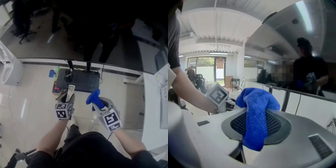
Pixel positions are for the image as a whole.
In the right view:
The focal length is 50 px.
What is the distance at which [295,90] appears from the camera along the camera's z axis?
197 mm

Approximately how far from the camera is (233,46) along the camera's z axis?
2.46 meters

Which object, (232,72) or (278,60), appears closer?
(278,60)

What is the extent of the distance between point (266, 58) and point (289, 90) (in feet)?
0.96

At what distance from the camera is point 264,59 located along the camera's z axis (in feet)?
1.26

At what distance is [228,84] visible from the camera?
3.62m

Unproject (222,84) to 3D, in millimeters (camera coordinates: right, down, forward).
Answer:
(-2233, 17, 3615)

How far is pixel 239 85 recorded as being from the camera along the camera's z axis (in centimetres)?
196.0

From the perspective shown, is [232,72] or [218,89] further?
[232,72]

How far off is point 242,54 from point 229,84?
2.33 m

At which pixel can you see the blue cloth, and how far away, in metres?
(256, 115), 0.082 metres

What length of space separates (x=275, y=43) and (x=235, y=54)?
12.420 feet

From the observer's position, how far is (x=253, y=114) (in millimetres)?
83

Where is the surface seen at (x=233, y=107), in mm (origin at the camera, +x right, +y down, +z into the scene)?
(-87, 108, 220)

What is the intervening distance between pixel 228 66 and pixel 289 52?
13.036 ft

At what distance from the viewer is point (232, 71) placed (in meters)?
3.61

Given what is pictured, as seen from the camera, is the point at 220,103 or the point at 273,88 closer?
the point at 220,103

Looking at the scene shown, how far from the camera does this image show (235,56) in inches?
129.33
